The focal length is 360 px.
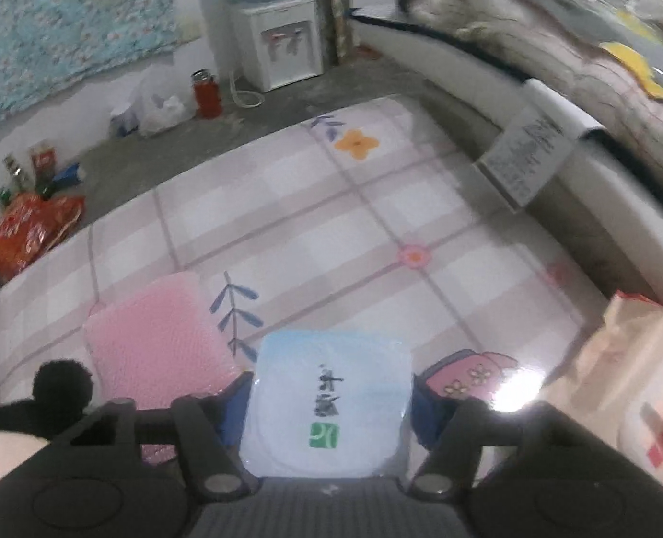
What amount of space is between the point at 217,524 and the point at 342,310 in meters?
0.182

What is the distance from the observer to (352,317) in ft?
0.728

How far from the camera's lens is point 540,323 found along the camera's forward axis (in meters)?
0.206

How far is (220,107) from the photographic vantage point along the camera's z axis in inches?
46.85

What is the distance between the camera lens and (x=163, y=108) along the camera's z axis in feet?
3.794

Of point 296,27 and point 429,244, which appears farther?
point 296,27

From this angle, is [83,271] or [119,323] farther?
[83,271]

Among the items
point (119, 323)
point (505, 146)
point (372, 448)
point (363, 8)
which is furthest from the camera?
point (363, 8)

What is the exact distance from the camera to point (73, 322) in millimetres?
233

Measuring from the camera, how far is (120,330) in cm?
19.0

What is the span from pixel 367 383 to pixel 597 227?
20.9 cm

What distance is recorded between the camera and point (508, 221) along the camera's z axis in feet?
0.837

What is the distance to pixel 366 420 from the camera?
0.110 meters

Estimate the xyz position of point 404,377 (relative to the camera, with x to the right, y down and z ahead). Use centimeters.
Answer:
(2.6, 3.8, 12.0)

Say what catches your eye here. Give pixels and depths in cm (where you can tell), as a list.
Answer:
- black-and-white plush toy (14, 429)
- brown paper bag (632, 381): 12.5 cm
- pink-checked floral sheet (326, 218): 26.5 cm
- green logo (323, 436): 10.7 cm

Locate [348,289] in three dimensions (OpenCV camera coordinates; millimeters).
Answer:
(11, 13, 233)

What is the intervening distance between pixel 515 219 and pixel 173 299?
252 millimetres

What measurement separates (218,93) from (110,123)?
1.670 feet
